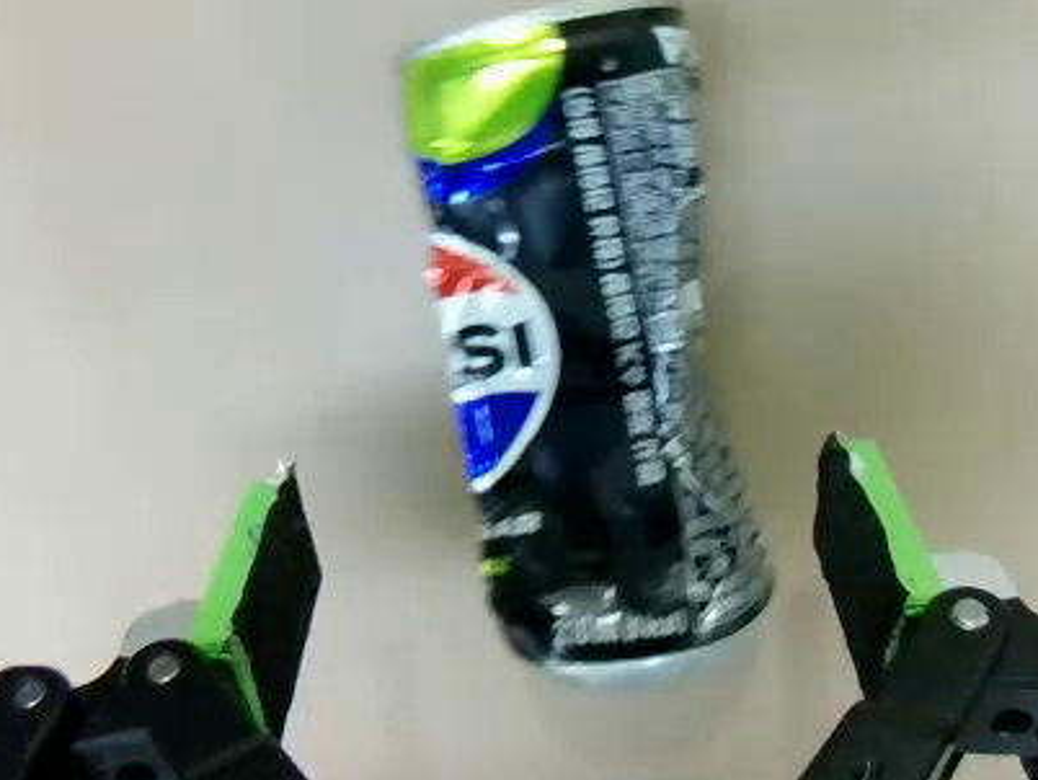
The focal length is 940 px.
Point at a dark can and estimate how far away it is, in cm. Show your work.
Pixel: (551, 117)
Opposite edges: (449, 362), (700, 325)
Size in the image = sqrt((700 - 449)^2 + (362 - 325)^2) = 254 px
Real size: about 4.0 cm
Depth = focal length * real size / size in the image = 940 * 4.0 / 254 = 14.8 cm
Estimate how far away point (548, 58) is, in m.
0.137
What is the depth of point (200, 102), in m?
0.194
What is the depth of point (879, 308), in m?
0.180
